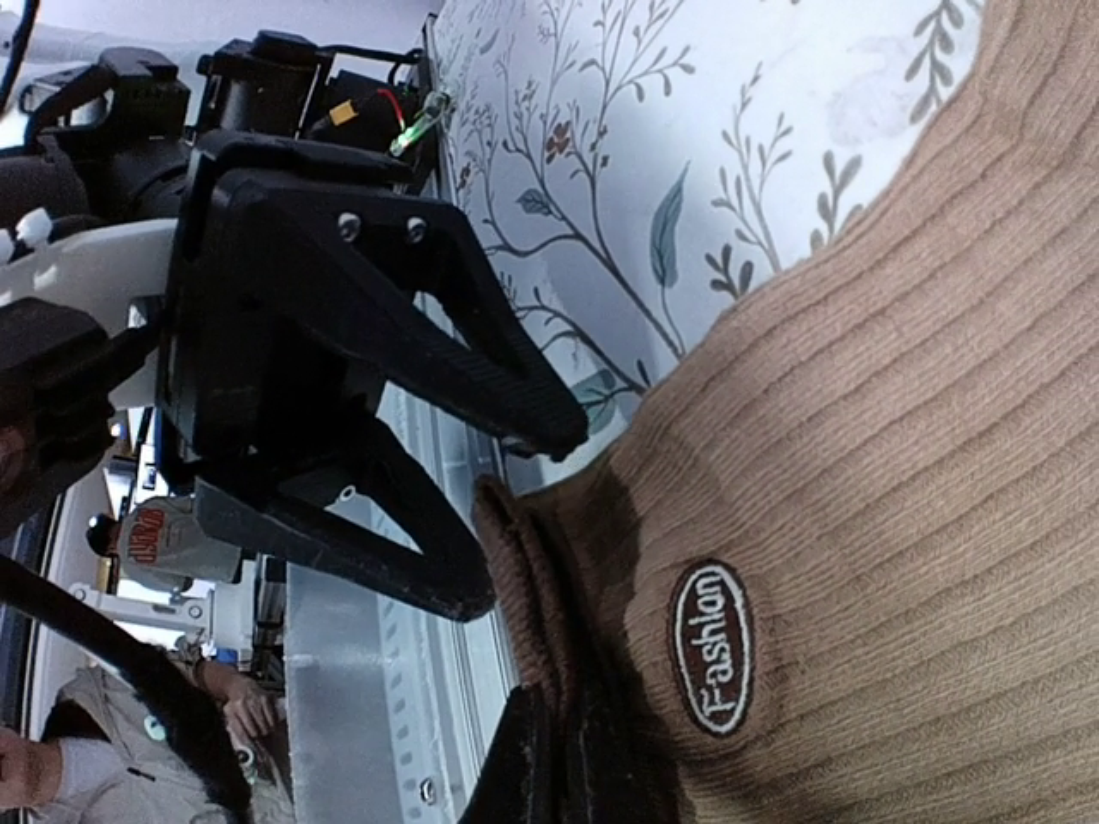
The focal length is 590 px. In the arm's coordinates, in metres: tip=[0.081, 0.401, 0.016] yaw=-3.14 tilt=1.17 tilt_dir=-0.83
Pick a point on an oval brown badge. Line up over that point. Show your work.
Oval brown badge: pixel (711, 618)
Spot straight below the gripper: (600, 701)
Gap right in the picture ≈ 0.027 m
Gap up in the picture ≈ 0.016 m
Picture right, in the arm's axes = (cos(yaw), sin(yaw)) = (cos(-3.14), sin(-3.14)) = (-1.000, -0.002)
Picture up, in the arm's axes = (-sin(yaw), cos(yaw)) = (0.002, -1.000)
Move = gap right · picture right + gap up · picture up = 0.027 · (-1.000, -0.002) + 0.016 · (0.002, -1.000) = (-0.027, -0.016) m
New position = tip + move = (0.081, 0.401) + (-0.027, -0.016) = (0.054, 0.385) m
Length of the move = √((-0.027)² + (-0.016)²) = 0.031 m
Already lined up (within 0.02 m)? 0.031 ≥ 0.02, so no
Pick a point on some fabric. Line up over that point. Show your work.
Fabric: pixel (826, 565)
Spot straight below the gripper: (600, 701)
Gap right in the picture ≈ 0.046 m
Gap up in the picture ≈ 0.023 m
Picture right, in the arm's axes = (cos(yaw), sin(yaw)) = (cos(-3.14), sin(-3.14)) = (-1.000, -0.002)
Picture up, in the arm's axes = (-sin(yaw), cos(yaw)) = (0.002, -1.000)
Move = gap right · picture right + gap up · picture up = 0.046 · (-1.000, -0.002) + 0.023 · (0.002, -1.000) = (-0.046, -0.023) m
New position = tip + move = (0.081, 0.401) + (-0.046, -0.023) = (0.035, 0.378) m
Length of the move = √((-0.046)² + (-0.023)²) = 0.051 m
Already lined up (within 0.02 m)? 0.051 ≥ 0.02, so no
